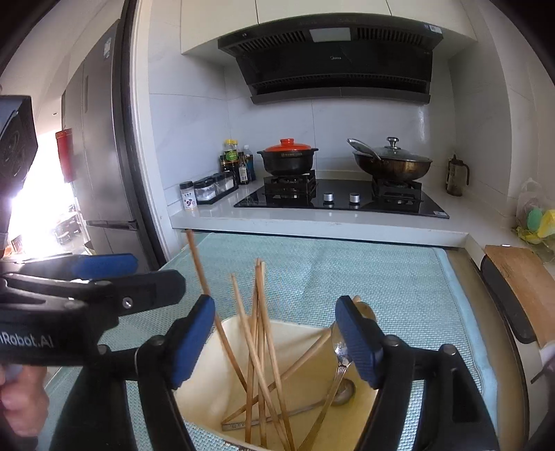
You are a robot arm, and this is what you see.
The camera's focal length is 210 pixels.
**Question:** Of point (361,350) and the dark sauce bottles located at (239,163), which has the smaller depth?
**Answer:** Point (361,350)

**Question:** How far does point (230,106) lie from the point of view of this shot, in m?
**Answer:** About 1.023 m

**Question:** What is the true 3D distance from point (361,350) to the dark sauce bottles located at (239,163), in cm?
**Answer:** About 109.5 cm

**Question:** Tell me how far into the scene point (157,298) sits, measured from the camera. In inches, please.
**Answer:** About 3.5 in

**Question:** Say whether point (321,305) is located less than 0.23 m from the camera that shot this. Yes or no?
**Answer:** No

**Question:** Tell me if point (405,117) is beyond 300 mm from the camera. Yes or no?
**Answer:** Yes

